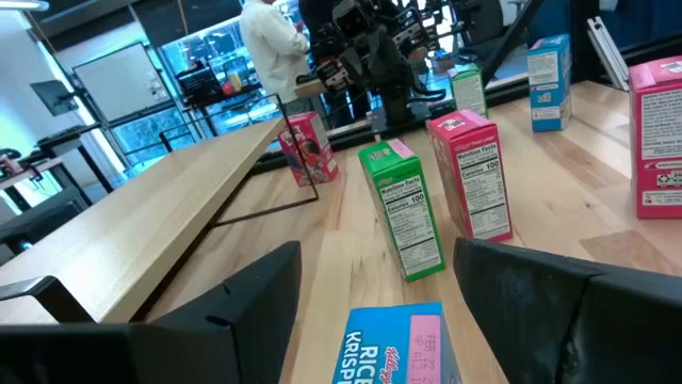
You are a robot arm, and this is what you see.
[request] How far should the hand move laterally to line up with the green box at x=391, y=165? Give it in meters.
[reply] right 0.030 m
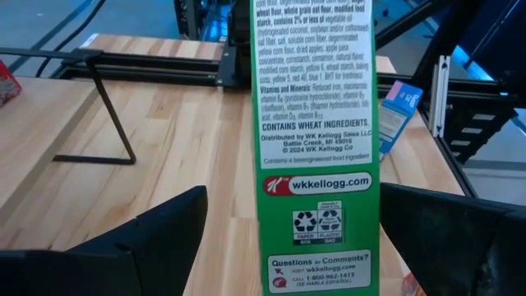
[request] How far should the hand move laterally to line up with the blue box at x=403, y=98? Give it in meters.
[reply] right 0.184 m
